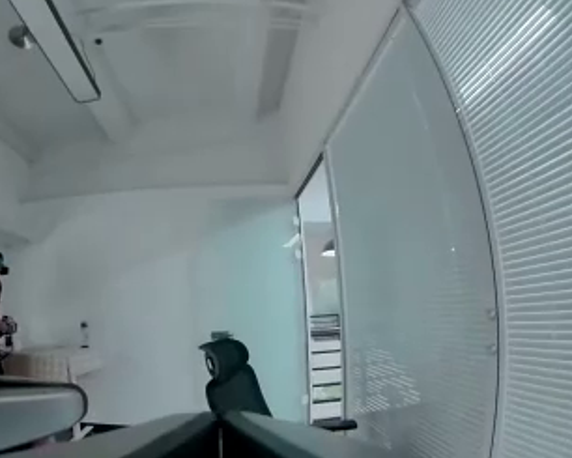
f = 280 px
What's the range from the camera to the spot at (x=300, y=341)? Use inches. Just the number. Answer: 101.7
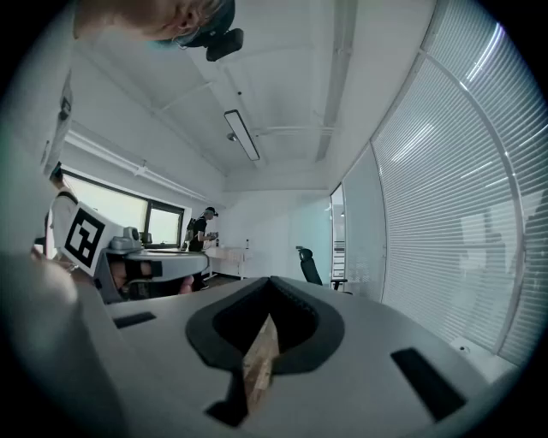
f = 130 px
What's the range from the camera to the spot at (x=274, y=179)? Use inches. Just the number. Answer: 140.3
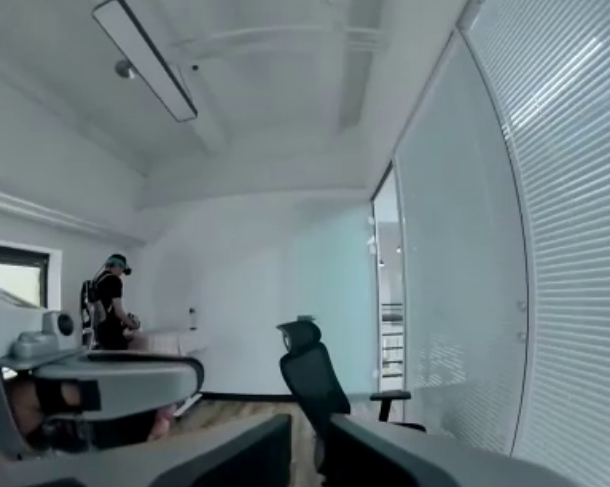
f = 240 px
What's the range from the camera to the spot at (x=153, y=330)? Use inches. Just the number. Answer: 97.8
